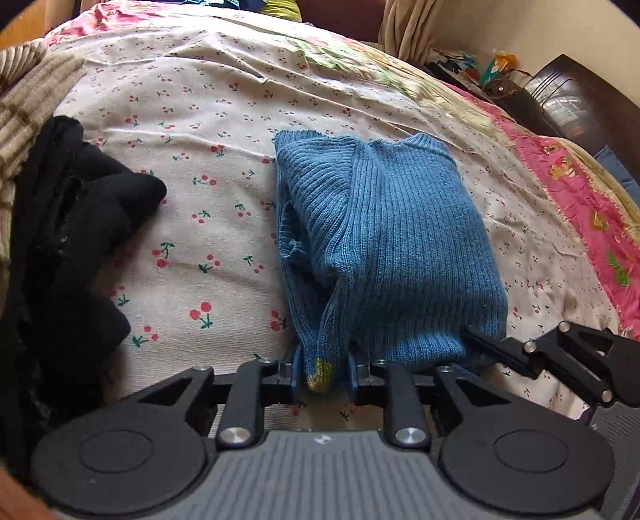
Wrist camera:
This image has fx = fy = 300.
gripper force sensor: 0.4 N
Input: depth from camera for point column 370, row 272
Report lengths in m. Just the number.
Output: 0.153
Input: How far off is the blue sweater near column 392, row 248 from whoever took this picture? Report lengths in m. Just the number.
Output: 0.175
Input: Need to know the nearer one: point column 353, row 27 or the bed near column 208, row 120.
Output: bed near column 208, row 120
Input: Report the depth value at point column 302, row 296. Report lengths in m. Just the number.
Output: 0.171
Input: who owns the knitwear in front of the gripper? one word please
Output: unknown
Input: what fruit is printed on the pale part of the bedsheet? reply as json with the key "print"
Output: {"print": "cherries"}
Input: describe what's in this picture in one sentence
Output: a black gripper is reaching toward a folded blue ribbed knit garment on a bed with a cherry-print sheet, with black and beige clothing piled on the left.
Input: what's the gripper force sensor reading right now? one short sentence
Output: the gripper force sensor reads 0.4 N.
